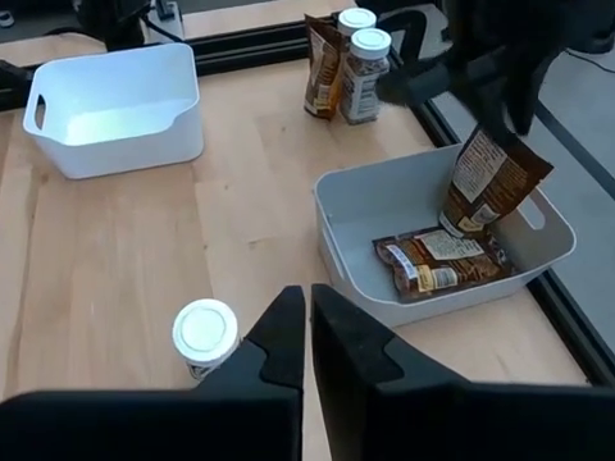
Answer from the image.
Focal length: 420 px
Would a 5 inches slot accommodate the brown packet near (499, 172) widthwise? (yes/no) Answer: yes
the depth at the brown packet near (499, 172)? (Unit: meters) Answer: approximately 0.358 meters
